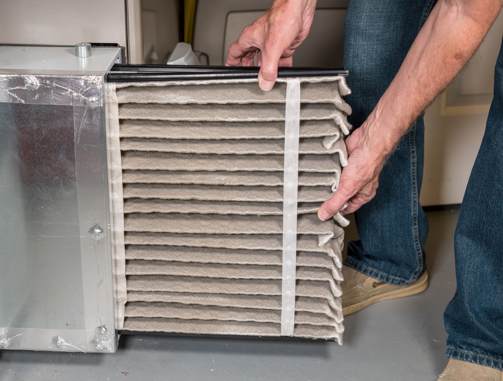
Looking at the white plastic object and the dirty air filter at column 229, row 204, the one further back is the white plastic object.
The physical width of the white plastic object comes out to 2.1 inches.
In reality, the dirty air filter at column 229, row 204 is 16.1 inches wide.
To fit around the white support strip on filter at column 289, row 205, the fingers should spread 0.8 inches.
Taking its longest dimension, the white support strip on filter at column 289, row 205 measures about 16.0 inches.
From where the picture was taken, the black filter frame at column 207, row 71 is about 44.3 inches away.
